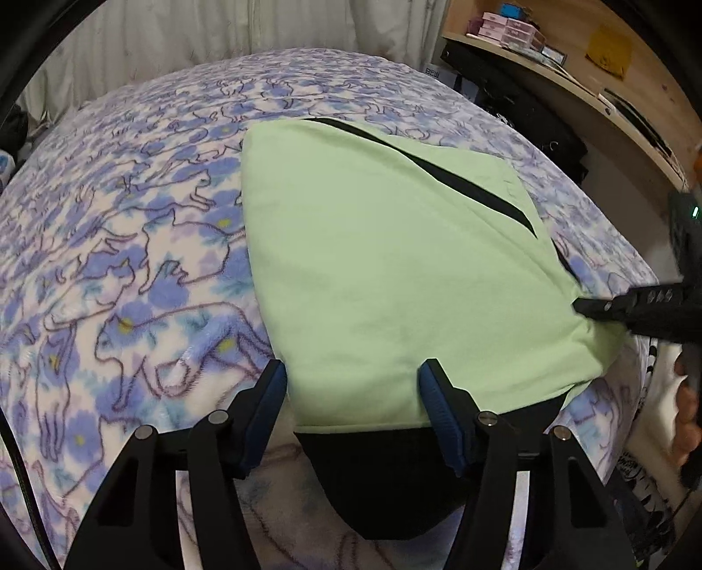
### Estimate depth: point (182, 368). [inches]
5.4

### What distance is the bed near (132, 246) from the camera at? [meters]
0.187

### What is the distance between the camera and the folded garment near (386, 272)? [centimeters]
14.5

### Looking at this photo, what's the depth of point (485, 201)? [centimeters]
21.8

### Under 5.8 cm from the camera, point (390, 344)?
nope

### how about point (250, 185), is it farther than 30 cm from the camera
nope

